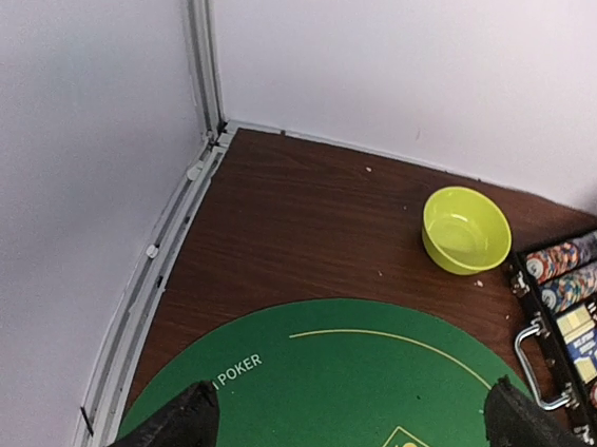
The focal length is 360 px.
Question: Measure the sideways offset of the lime-green bowl at (465, 230) from the jaws. Roughly is fine.
Answer: About 145 millimeters to the right.

Question: The lime-green bowl at (465, 230) — how far ahead of the fingertips along the approach axis? Roughly is fine.
Answer: Roughly 334 millimeters ahead of the tips.

